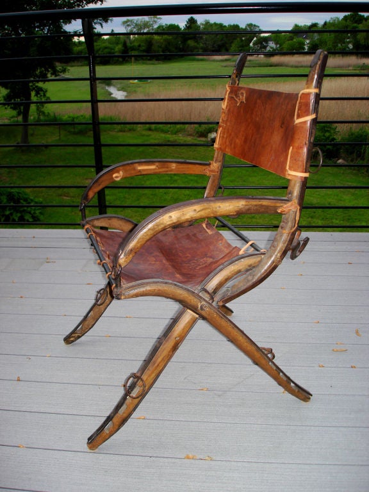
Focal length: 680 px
Which is further off, the brown leather @ <173, 254> or the curved wooden armrest @ <193, 214>? The brown leather
